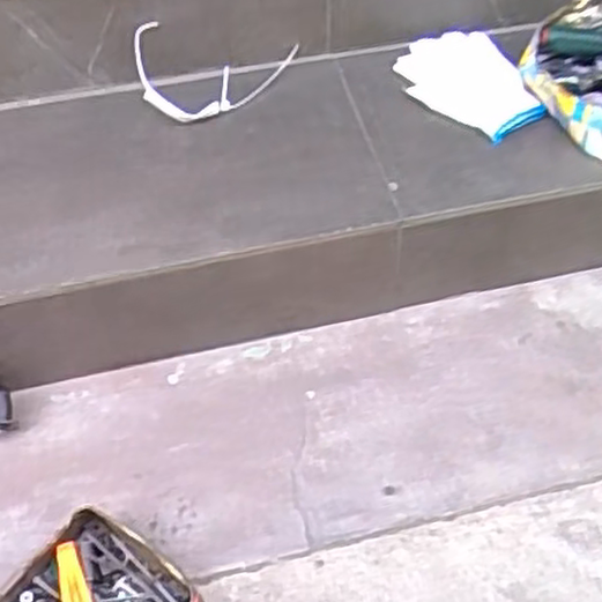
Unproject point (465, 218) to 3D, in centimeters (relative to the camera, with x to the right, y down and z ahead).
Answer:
(17.9, -8.9, 89.1)

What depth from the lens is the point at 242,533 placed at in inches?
32.65

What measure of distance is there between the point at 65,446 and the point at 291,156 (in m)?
0.400

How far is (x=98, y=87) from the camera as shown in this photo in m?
1.005

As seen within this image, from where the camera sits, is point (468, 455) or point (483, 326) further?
point (483, 326)

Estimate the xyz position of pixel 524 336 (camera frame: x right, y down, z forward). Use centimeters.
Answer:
(26.2, 4.2, 95.6)

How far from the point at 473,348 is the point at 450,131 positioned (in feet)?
0.827

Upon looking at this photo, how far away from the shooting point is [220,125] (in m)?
0.975

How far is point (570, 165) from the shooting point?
0.900 metres

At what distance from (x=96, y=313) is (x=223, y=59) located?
35.1 cm

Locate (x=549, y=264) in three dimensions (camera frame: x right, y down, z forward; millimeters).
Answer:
(301, -45, 987)

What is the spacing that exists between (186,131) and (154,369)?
27.8 cm

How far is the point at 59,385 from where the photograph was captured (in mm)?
950

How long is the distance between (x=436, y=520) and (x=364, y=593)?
4.09 inches

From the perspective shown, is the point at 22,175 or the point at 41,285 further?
the point at 22,175

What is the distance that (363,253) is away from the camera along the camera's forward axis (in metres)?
0.889

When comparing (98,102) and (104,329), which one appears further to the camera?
(98,102)

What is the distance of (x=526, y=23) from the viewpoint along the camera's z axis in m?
1.005

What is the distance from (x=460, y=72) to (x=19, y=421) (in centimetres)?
64.3

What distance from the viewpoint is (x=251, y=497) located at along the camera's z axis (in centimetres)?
85.2

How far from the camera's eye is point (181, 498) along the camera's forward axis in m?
0.859
